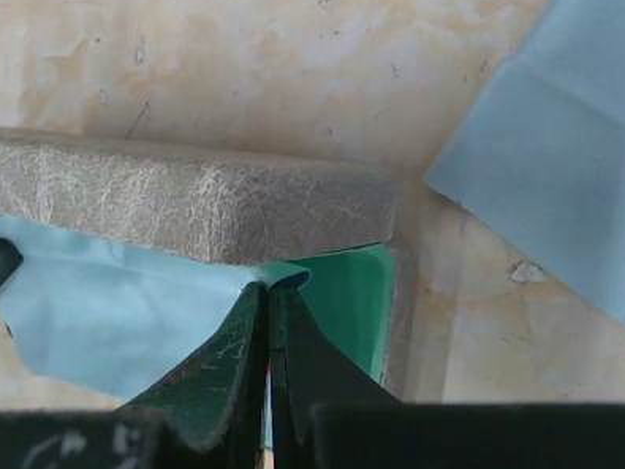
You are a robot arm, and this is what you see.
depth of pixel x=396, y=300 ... 174 mm.
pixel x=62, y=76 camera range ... 247 mm.
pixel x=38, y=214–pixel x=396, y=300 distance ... 96 mm.
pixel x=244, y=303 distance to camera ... 128 mm.
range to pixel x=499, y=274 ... 159 mm.
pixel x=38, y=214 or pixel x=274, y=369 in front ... Pixel x=274, y=369.
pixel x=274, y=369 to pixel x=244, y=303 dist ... 36 mm.
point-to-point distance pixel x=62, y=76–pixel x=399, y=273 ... 164 mm.
